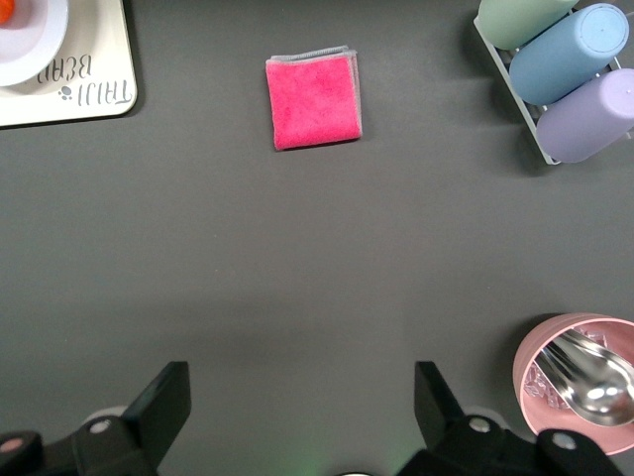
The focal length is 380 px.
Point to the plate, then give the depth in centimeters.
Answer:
(40, 40), 51.2 centimeters

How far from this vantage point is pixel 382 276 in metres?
0.57

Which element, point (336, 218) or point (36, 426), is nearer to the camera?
point (336, 218)

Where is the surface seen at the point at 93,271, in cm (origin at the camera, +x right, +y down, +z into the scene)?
(-35.1, 4.9, 58.8)

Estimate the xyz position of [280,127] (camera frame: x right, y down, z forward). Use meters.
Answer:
(-0.053, -0.150, 0.514)

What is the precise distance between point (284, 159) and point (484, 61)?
0.986ft

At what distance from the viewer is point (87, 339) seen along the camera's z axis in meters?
0.61

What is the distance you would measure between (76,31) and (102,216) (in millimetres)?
259

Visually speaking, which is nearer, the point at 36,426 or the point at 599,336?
the point at 599,336

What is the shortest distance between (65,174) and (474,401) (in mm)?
711

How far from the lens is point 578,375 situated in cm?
52.1

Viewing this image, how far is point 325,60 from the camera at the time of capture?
504 mm

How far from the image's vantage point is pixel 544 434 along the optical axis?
0.10m

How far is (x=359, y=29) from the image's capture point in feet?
1.68

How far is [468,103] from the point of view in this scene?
20.51 inches

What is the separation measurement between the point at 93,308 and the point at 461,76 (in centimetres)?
64.4

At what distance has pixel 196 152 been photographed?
1.802ft
